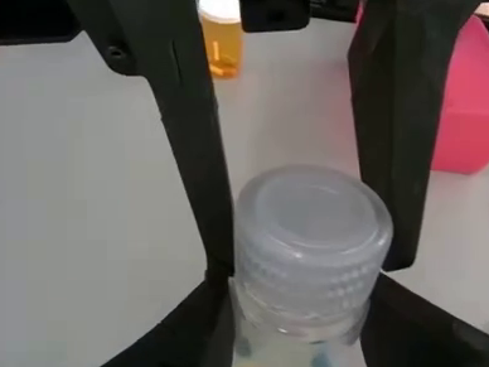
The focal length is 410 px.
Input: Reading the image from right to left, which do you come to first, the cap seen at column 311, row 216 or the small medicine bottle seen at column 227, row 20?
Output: the cap
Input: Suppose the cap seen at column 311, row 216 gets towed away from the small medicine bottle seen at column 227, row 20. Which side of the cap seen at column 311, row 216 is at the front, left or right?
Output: right
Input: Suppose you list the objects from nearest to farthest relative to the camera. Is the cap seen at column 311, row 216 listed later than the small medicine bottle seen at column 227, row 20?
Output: no
